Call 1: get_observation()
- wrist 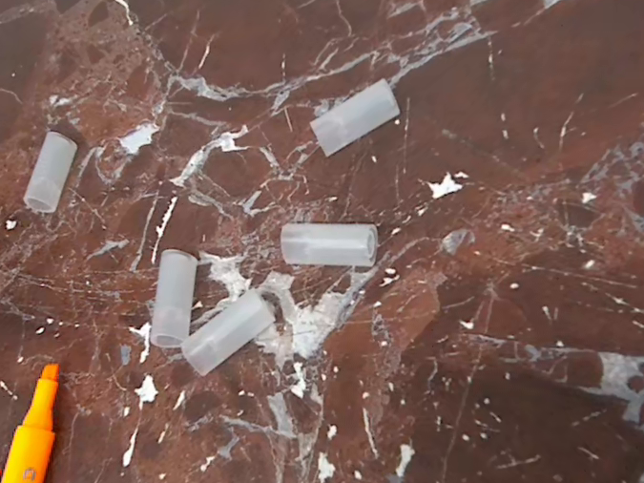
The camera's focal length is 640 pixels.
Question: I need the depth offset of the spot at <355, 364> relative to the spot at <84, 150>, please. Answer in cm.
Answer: about -9.3 cm

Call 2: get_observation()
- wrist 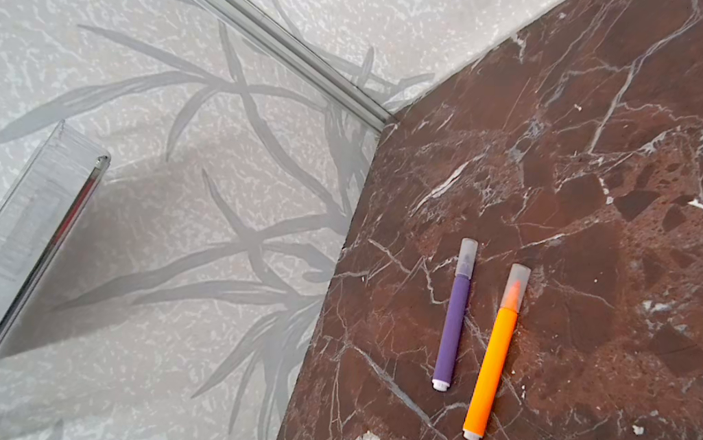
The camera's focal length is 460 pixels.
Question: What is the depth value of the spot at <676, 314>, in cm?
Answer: about 25.4 cm

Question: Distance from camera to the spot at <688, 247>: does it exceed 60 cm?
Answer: no

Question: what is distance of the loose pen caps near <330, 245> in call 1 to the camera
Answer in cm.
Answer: about 24.9 cm

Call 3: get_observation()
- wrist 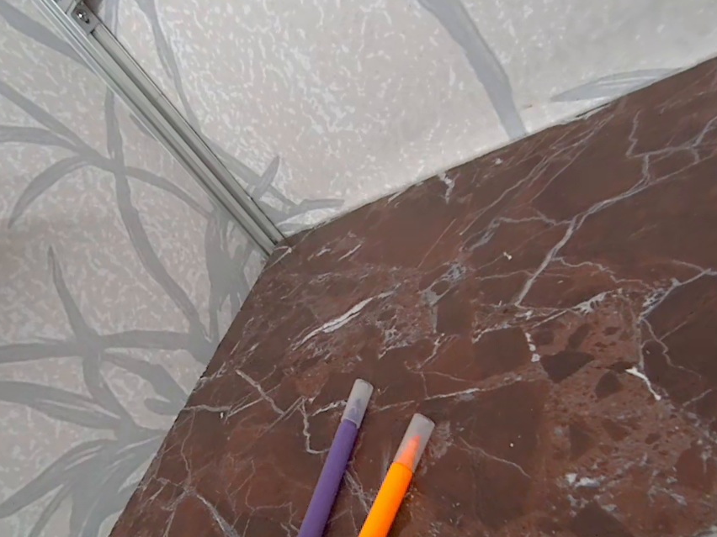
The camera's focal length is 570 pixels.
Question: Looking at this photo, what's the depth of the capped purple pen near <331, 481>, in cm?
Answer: about 39.4 cm

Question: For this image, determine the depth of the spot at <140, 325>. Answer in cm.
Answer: about 70.4 cm

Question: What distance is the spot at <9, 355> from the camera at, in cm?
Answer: about 58.5 cm

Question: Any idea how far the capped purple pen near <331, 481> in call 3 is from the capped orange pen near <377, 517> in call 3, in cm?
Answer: about 5.9 cm

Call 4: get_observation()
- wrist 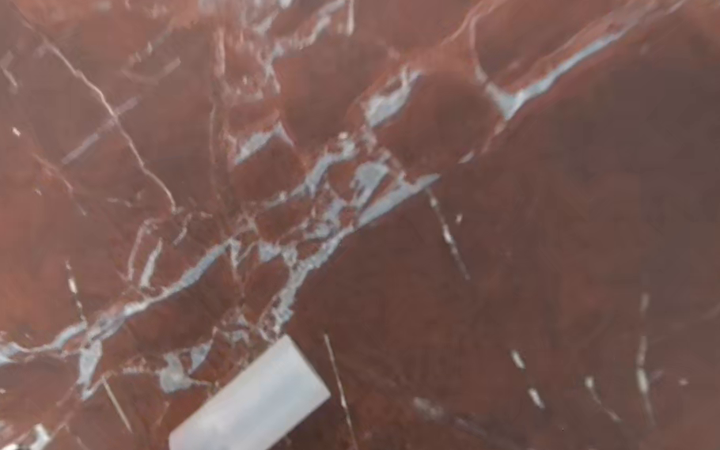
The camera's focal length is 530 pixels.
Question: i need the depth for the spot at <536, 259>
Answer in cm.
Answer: about 14.2 cm

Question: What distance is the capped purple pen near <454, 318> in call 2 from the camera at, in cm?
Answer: about 40.6 cm

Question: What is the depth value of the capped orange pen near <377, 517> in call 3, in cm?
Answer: about 34.3 cm

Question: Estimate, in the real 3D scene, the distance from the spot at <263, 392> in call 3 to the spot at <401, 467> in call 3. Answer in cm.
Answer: about 23.5 cm

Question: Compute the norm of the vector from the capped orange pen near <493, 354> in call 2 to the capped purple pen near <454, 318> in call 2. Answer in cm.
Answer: about 6.5 cm

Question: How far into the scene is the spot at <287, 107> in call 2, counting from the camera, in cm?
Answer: about 78.7 cm

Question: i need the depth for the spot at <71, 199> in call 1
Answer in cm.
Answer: about 31.9 cm

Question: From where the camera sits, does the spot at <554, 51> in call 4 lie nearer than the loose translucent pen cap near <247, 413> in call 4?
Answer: no

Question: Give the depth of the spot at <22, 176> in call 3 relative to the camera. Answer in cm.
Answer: about 63.8 cm

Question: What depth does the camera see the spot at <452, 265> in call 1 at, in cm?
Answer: about 24.2 cm

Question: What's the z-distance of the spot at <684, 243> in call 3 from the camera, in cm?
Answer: about 37.4 cm

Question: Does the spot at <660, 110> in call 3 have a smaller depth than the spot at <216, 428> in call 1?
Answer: no

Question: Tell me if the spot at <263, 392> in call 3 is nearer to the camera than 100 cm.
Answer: yes

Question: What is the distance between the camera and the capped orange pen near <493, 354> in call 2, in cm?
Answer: about 34.5 cm

